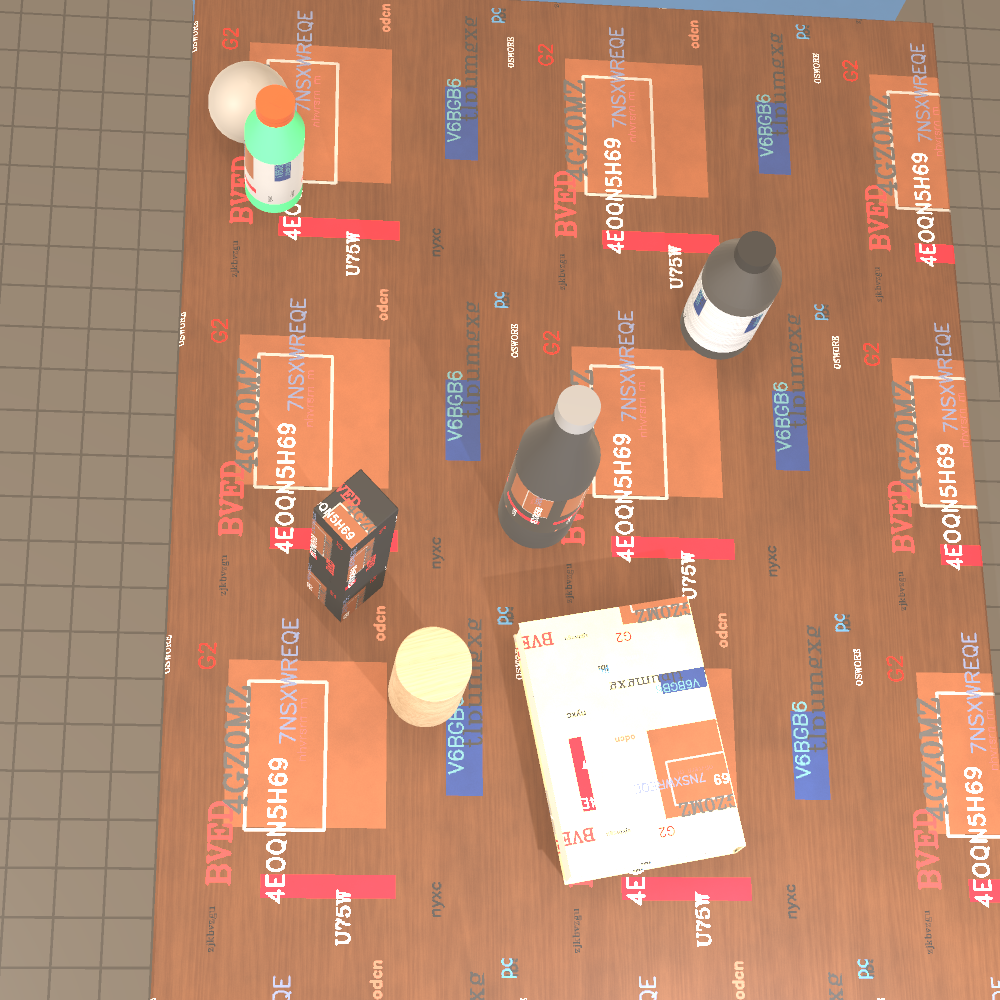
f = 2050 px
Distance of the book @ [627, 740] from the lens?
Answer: Around 1.53 m.
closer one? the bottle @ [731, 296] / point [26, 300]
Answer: The bottle @ [731, 296].
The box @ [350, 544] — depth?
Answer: Around 1.40 m.
